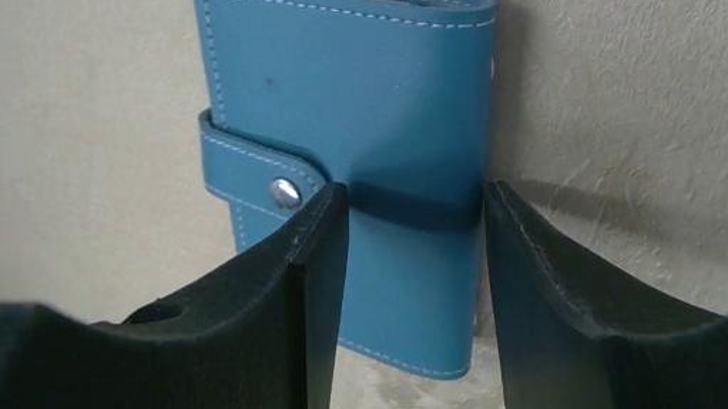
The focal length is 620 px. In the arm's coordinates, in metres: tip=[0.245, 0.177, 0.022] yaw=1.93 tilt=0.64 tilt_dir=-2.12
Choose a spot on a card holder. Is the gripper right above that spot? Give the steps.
Card holder: at (349, 56)
Spot straight below the gripper: (415, 193)
Offset right in the image ~ -0.013 m
Offset up in the image ~ 0.035 m
Image right, in the arm's axes = (cos(yaw), sin(yaw)) = (cos(1.93), sin(1.93)) = (-0.352, 0.936)
Image up, in the arm's axes = (-sin(yaw), cos(yaw)) = (-0.936, -0.352)
Move = offset right * image right + offset up * image up = -0.013 * (-0.352, 0.936) + 0.035 * (-0.936, -0.352) = (-0.028, -0.024) m
Target = tip + move = (0.245, 0.177) + (-0.028, -0.024) = (0.217, 0.153) m
Distance to move = sqrt((-0.028)**2 + (-0.024)**2) = 0.037 m
Lined up (within 0.02 m)? 0.037 >= 0.02, so no
